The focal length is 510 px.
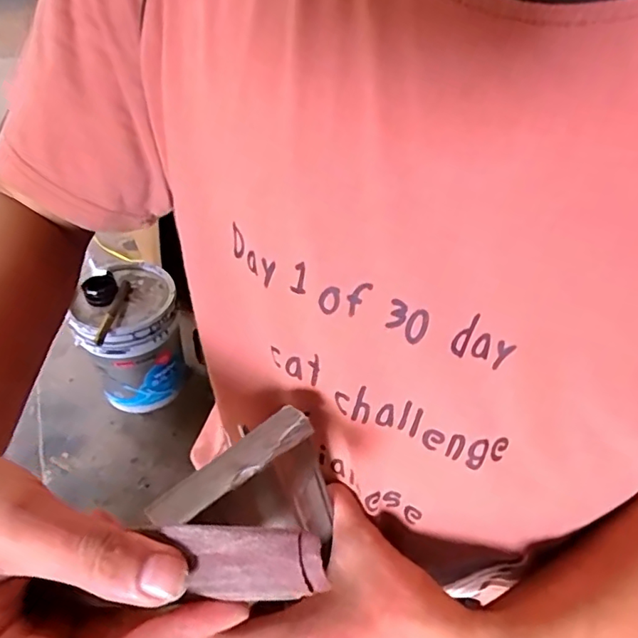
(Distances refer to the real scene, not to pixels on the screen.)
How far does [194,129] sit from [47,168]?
0.115m

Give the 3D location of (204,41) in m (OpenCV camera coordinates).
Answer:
(-0.047, -0.114, 0.208)

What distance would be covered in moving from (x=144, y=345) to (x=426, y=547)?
1.333 meters

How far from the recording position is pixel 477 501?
239 mm

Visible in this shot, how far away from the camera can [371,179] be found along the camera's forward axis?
187 mm

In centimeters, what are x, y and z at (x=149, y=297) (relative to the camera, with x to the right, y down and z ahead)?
(-52.8, -6.8, 157.7)

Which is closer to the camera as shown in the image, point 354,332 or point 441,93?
point 441,93

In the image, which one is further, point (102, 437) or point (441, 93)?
point (102, 437)

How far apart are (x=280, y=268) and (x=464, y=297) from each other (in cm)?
7.8

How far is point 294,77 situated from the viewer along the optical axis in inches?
7.30

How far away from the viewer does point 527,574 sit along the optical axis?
0.271m

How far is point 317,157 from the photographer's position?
0.191 m

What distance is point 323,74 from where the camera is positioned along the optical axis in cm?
18.1

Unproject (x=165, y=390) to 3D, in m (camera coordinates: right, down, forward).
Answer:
(-0.503, 0.235, 1.655)

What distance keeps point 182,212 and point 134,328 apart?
127.7cm

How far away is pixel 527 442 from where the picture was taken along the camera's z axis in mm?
227

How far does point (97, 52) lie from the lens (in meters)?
0.255

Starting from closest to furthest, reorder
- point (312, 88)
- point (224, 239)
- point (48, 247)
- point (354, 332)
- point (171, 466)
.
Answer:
point (312, 88)
point (354, 332)
point (224, 239)
point (48, 247)
point (171, 466)

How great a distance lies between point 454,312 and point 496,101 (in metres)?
0.076

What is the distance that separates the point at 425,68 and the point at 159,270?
1.588 meters

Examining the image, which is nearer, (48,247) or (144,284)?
(48,247)

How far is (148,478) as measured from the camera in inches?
59.36

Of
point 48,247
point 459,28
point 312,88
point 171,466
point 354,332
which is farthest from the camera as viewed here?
point 171,466
